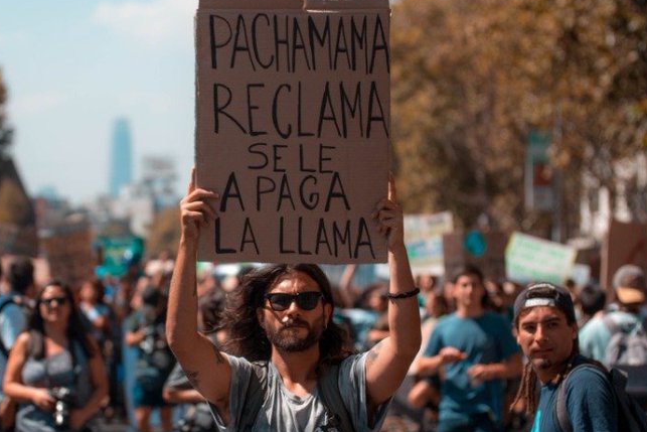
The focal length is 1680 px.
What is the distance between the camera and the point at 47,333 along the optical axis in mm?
10124

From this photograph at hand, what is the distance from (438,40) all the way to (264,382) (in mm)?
49932

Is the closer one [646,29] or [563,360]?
[563,360]

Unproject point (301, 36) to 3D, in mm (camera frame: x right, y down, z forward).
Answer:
(-66, -530, 5010)

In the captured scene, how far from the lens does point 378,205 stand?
4900 mm

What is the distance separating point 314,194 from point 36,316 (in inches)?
216

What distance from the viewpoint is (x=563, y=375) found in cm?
545

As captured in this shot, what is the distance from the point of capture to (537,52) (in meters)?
31.3

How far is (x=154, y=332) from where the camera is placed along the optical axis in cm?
1573

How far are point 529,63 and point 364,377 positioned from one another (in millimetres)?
28776

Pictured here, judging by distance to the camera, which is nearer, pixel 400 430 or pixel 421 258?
pixel 400 430

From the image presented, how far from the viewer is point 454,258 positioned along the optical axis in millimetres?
24766

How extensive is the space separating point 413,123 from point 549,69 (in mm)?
23694

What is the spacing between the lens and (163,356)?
15768mm

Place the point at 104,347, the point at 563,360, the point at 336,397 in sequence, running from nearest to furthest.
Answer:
the point at 336,397 → the point at 563,360 → the point at 104,347

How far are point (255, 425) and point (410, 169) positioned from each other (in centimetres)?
5443

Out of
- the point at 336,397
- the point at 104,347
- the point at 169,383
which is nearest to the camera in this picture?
the point at 336,397

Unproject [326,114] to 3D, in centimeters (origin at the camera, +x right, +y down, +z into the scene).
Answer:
(1, -30, 504)

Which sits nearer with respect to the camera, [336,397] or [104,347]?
[336,397]

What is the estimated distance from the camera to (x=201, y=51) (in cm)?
495

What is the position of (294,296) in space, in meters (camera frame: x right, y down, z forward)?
(-0.08, 0.23, 4.72)

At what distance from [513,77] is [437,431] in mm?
29230

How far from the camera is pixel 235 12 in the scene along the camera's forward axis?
498 centimetres
